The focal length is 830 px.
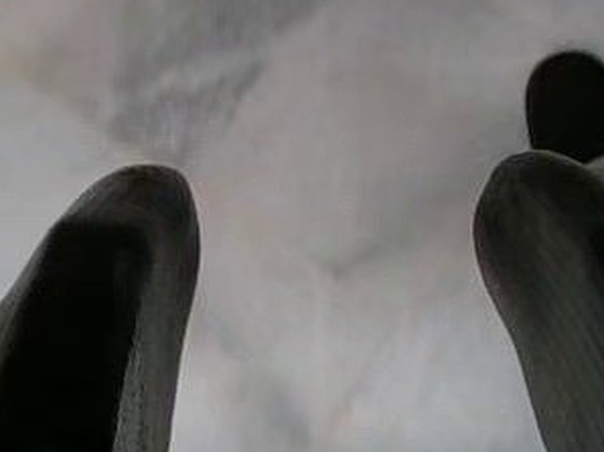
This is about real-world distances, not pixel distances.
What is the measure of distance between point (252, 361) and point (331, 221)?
0.13m

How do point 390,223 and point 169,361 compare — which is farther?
point 390,223

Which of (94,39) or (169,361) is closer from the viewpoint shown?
(169,361)

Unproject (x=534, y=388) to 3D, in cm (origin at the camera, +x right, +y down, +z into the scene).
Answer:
(2.5, 1.7, 9.2)

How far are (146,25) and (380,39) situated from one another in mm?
187

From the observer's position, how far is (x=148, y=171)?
9.7 cm

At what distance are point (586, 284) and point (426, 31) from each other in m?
0.57

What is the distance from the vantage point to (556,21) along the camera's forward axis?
609 millimetres

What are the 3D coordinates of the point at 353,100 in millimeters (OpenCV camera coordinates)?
(39, -98, 638)

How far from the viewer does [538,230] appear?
8.7cm

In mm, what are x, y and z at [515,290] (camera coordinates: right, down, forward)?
(24, 7, 93)

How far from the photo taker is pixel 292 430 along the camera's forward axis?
689mm

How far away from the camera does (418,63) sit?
0.63 meters

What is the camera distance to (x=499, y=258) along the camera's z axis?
0.322 ft

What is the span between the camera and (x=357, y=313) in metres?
0.67

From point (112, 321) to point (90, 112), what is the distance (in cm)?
62.9

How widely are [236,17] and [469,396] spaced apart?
35.0 centimetres

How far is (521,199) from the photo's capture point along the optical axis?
0.09 m

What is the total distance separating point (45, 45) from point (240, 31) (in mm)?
164

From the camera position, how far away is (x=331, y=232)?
65.7cm
